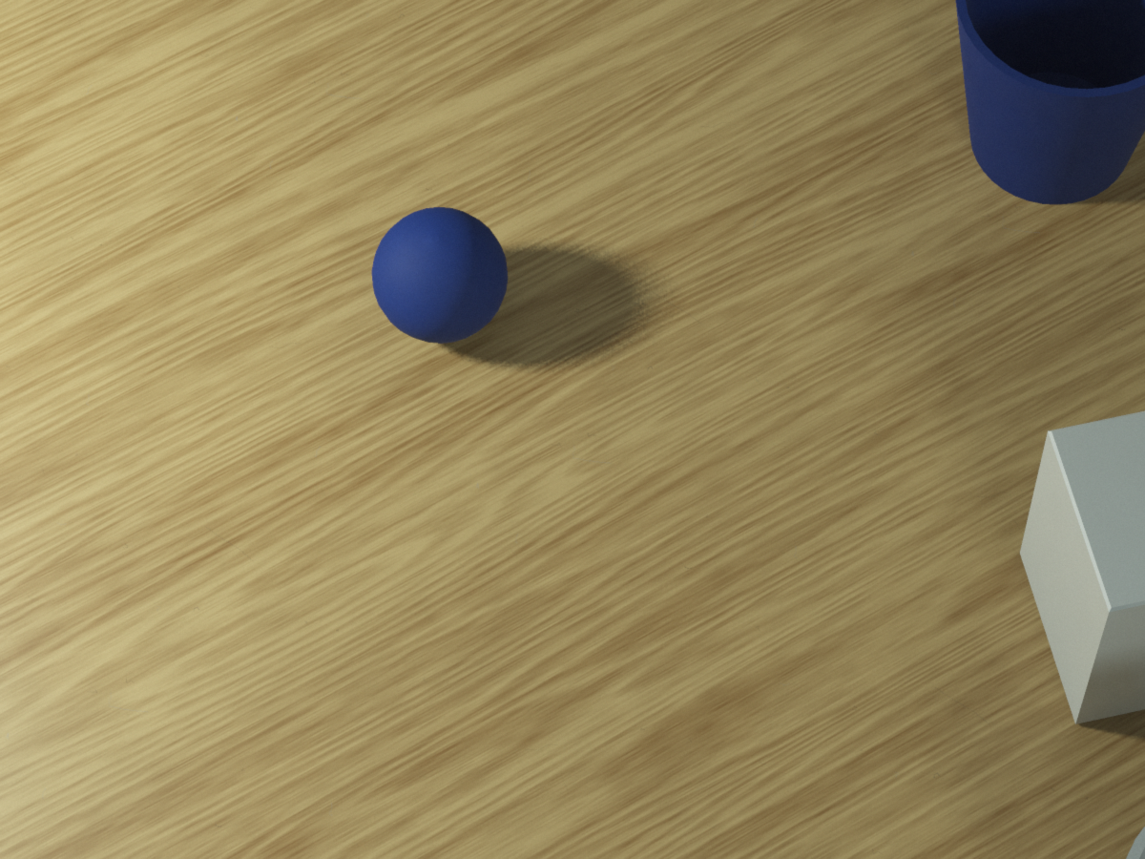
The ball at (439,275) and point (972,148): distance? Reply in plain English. The distance is about 0.188 meters.
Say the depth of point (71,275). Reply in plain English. That's 0.986 meters.
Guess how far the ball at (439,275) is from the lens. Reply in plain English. Looks like 0.935 meters.
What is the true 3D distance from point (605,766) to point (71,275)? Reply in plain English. Best guess: 0.244 meters.
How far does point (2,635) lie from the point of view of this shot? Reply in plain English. Close to 0.924 meters.
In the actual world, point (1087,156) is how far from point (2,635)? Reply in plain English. About 0.368 meters apart.
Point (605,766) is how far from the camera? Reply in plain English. The depth is 0.898 meters.
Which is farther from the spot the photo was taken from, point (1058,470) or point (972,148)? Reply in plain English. Point (972,148) is the more distant one.
